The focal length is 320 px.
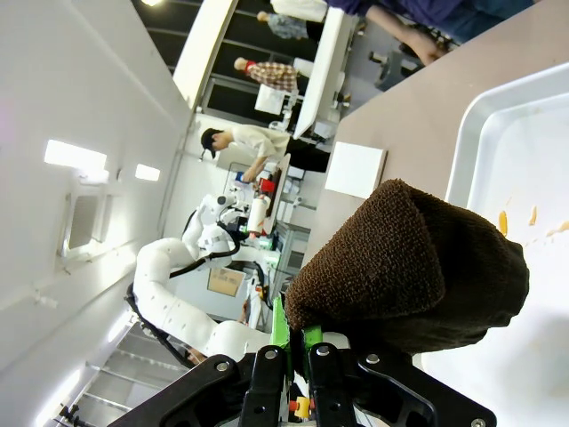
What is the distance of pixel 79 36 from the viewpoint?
1.688 metres

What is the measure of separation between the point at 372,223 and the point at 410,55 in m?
2.444

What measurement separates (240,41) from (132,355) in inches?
203.20

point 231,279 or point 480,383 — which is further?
point 231,279

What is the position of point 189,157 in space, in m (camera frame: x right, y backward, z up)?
(-1.556, -5.134, 1.022)

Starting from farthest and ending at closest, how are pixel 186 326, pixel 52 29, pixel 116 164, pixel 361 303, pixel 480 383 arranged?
pixel 116 164 > pixel 52 29 > pixel 186 326 > pixel 480 383 > pixel 361 303

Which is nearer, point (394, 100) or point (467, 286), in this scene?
point (467, 286)

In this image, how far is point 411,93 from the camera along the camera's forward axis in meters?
0.581

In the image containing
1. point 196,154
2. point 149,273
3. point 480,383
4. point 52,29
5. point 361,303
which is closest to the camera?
point 361,303

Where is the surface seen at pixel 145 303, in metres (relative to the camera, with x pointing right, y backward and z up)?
(-0.407, -0.872, -0.247)

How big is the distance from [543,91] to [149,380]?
436.9cm

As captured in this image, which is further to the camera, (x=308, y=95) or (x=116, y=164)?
(x=116, y=164)

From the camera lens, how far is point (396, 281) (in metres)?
0.106

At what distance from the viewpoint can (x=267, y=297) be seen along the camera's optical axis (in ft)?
7.918

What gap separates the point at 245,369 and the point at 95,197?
3097 millimetres

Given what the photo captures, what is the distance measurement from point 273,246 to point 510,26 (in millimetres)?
2421

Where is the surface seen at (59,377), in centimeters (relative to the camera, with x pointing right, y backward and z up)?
(-214.4, -229.7, -150.5)

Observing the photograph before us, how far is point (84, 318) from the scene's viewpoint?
280.2 centimetres

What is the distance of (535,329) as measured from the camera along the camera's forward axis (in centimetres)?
21.0

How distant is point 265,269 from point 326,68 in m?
1.437

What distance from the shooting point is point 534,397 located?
0.181 metres

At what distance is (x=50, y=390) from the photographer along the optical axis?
2.124 m

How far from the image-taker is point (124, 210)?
3378mm
